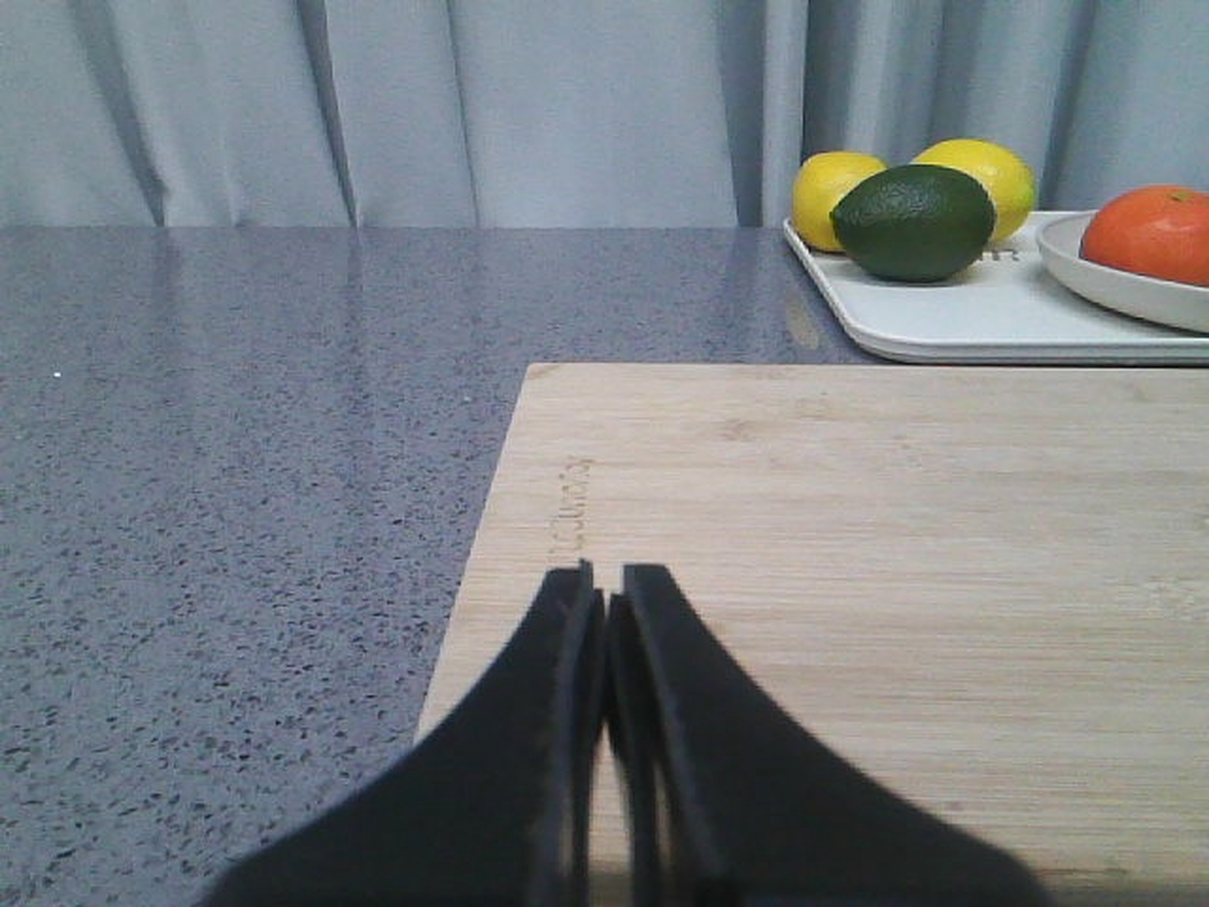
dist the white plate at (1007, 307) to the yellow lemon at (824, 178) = 143 millimeters
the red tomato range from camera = 450 millimeters
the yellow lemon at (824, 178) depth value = 573 millimeters
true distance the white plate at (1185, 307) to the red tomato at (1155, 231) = 41 millimeters
